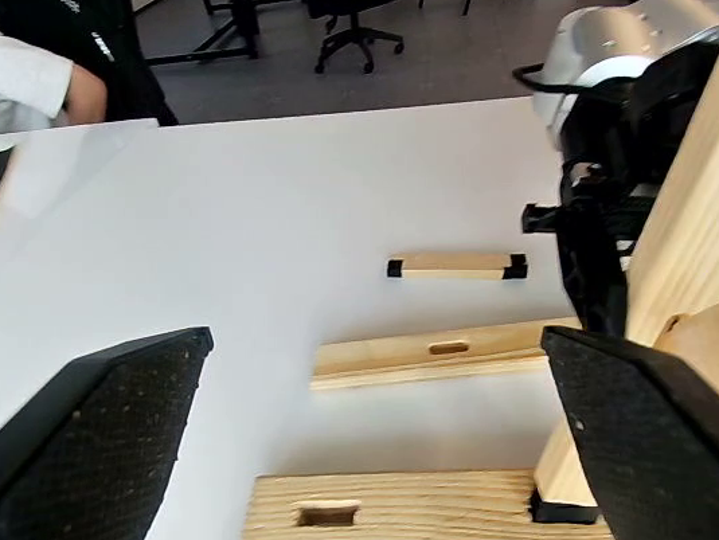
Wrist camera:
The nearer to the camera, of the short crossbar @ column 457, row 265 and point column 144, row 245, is the short crossbar @ column 457, row 265.
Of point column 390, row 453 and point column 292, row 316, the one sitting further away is point column 292, row 316.
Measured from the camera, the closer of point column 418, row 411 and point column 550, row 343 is point column 550, row 343.
